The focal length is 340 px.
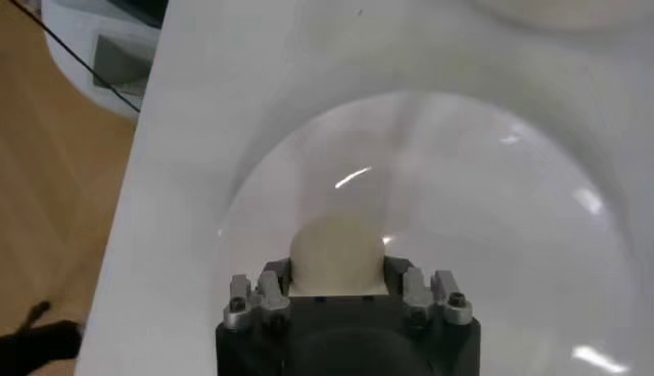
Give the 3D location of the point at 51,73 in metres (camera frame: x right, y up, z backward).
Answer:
(-0.878, 0.383, -1.052)

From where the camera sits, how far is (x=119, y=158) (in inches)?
41.24

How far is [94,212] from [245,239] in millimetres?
1048

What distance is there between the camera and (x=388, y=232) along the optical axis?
268mm

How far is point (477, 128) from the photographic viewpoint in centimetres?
24.9

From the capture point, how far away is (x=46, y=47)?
1.050 meters

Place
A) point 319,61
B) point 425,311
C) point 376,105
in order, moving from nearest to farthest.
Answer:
1. point 425,311
2. point 376,105
3. point 319,61

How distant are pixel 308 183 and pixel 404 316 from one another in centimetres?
13.4

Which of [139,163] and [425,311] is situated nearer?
[425,311]

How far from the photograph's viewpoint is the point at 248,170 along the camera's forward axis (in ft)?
0.913

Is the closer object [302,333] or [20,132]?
[302,333]

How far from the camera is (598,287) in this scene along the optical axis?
24.9cm

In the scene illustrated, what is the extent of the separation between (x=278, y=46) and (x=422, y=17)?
4.74 inches

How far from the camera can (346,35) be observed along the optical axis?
0.904 ft

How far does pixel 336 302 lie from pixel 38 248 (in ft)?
4.272

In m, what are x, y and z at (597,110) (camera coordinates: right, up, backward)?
(0.216, 0.067, -0.269)

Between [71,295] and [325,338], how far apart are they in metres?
1.263

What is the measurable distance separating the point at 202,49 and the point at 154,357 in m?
0.261

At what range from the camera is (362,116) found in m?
0.249

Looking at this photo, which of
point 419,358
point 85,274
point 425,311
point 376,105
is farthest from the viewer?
point 85,274

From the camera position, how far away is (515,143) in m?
0.248

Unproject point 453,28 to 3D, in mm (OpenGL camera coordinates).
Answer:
(101, 135, -273)

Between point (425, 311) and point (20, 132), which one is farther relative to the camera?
point (20, 132)
